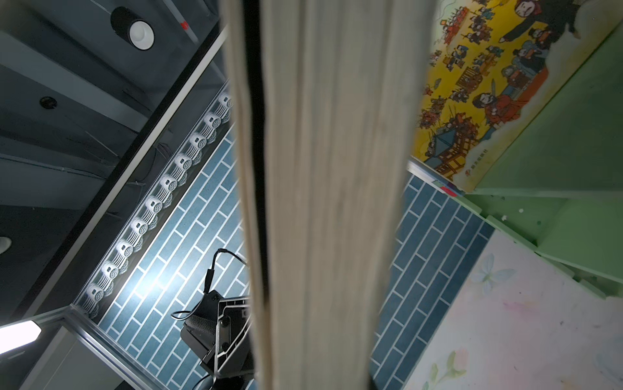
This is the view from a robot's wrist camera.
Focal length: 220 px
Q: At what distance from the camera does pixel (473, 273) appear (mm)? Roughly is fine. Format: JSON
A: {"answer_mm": 586}
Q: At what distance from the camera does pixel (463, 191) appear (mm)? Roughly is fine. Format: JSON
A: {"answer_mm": 256}
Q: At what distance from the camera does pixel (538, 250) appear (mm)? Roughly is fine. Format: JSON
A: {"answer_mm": 311}
